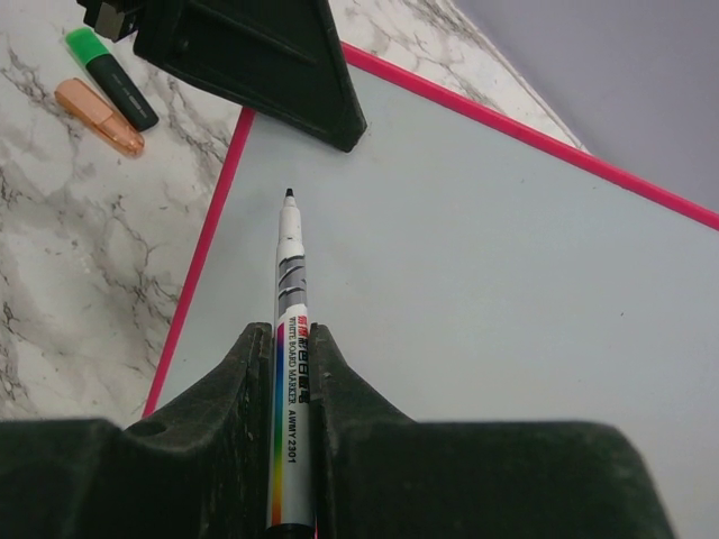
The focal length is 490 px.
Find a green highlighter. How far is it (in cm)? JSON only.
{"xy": [111, 79], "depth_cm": 42.4}
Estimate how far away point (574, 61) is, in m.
0.58
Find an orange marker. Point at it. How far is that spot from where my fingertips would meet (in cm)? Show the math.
Where the fingertips would meet: pixel (292, 335), depth ≈ 14.9 cm
Orange marker: pixel (97, 115), depth ≈ 41.2 cm
Ahead = object depth - fingertip depth = 41.2 - 14.9 = 26.3 cm
Right of the fingertips ≈ -17.6 cm
Down from the fingertips ≈ -15.4 cm
Straight-line distance = √(ahead² + right² + down²) = √(26.3² + (-17.6)² + (-15.4)²) = 35.2 cm
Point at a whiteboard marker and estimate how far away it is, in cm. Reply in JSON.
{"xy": [288, 263], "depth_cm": 16.3}
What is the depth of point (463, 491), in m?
0.03
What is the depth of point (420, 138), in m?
0.20
